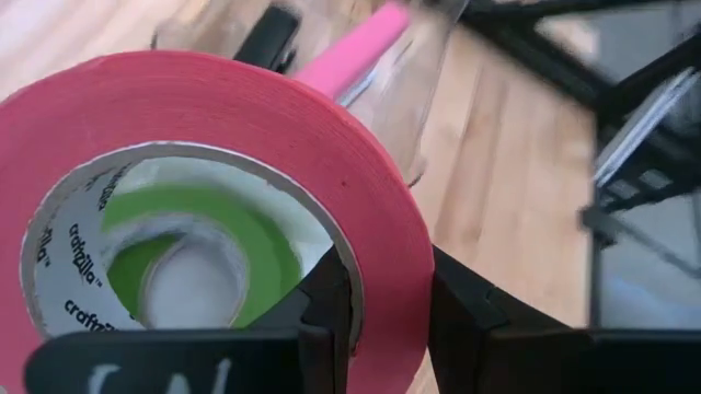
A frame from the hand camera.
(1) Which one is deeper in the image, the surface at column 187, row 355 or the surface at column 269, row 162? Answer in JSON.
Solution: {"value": "surface at column 269, row 162"}
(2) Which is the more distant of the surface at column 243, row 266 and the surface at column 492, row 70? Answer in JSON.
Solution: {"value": "surface at column 492, row 70"}
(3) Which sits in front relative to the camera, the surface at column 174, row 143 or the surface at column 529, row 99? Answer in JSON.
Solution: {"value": "surface at column 174, row 143"}
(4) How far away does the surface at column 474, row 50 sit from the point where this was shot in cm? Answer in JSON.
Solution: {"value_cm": 45.7}
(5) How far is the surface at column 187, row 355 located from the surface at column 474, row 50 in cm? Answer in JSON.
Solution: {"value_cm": 50.2}
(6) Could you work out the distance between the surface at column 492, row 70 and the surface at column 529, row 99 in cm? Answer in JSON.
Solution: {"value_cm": 6.4}
